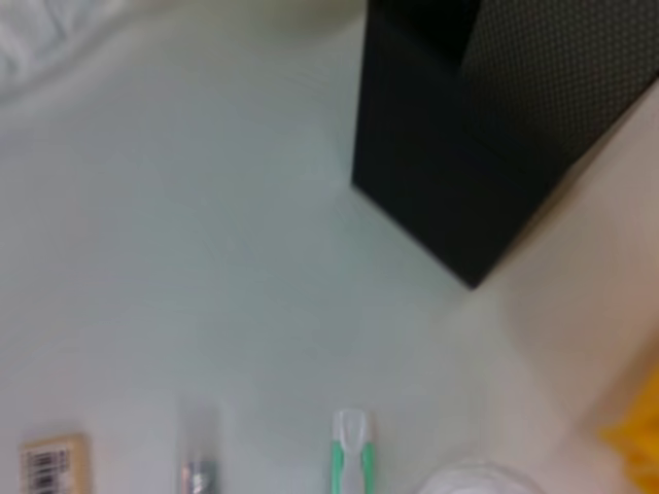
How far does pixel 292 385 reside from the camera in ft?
0.799

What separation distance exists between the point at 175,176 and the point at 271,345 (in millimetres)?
85

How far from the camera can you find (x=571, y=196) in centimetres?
27.2

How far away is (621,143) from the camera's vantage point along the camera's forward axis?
0.923 ft

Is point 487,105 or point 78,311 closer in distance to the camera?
point 487,105

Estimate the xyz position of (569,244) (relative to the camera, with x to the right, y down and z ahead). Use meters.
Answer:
(0.098, -0.002, 0.264)

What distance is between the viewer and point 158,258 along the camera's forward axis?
10.20 inches

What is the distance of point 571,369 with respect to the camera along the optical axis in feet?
0.810

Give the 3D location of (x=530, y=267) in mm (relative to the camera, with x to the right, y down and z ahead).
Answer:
(81, 8, 261)

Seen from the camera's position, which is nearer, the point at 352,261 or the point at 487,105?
the point at 487,105

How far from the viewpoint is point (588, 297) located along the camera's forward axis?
0.842 ft

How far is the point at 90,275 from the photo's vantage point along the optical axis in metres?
0.256

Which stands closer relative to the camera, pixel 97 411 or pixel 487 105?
pixel 487 105

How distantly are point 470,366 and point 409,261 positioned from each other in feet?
0.160

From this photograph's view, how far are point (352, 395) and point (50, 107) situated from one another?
0.601 feet

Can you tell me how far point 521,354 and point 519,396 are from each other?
0.054ft

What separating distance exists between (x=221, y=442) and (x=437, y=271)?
0.356ft

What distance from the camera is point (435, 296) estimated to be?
0.256 m

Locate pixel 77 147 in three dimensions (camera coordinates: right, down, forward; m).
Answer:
(-0.113, -0.044, 0.274)

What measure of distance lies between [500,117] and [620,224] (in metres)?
0.131

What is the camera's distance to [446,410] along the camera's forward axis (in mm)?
242
